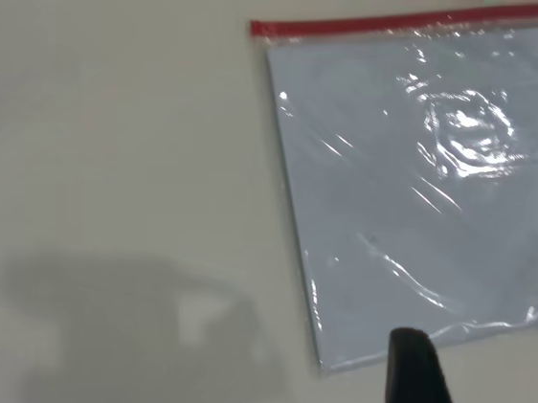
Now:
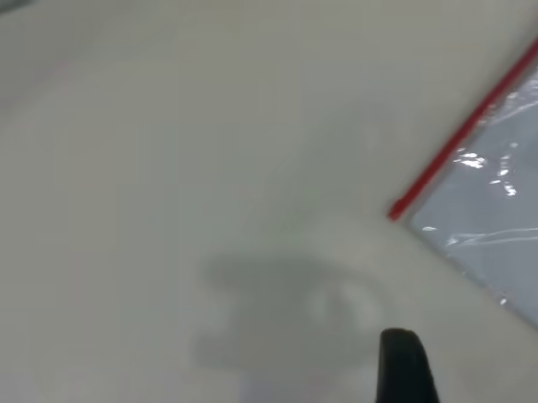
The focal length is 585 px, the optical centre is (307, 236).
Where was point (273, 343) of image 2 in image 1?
out of view
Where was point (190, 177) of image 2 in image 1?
out of view
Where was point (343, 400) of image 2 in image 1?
out of view
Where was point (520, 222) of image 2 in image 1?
[437, 288]
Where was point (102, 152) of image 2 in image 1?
out of view
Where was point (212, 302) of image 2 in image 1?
out of view
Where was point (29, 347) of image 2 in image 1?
out of view
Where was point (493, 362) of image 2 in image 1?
out of view
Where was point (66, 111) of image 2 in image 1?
out of view
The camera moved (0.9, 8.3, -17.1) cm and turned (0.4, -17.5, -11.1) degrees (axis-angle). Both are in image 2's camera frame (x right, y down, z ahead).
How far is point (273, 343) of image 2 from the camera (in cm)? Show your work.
Same point in image 1: out of view, so can't triangulate
Depth ≈ 54.3 cm
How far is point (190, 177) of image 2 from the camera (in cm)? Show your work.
Same point in image 1: out of view, so can't triangulate
Depth ≈ 55.3 cm
